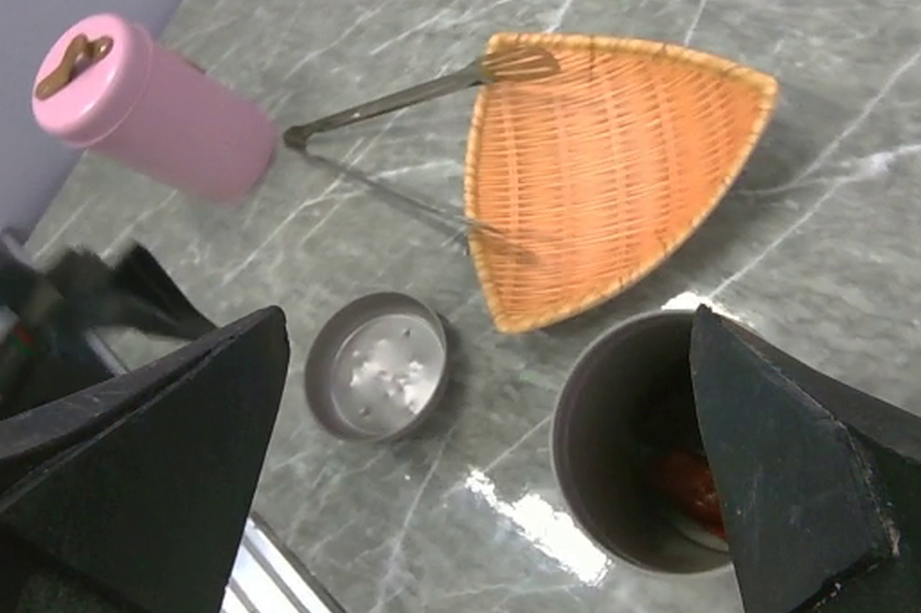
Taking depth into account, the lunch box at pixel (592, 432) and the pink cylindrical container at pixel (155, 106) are 43.0 centimeters apart.
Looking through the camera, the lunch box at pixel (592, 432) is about 33.9 centimeters away.
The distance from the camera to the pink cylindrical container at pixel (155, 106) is 55.3 centimeters.
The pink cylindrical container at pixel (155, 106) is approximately 10.1 centimeters in width.
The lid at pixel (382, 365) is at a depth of 53.1 centimeters.
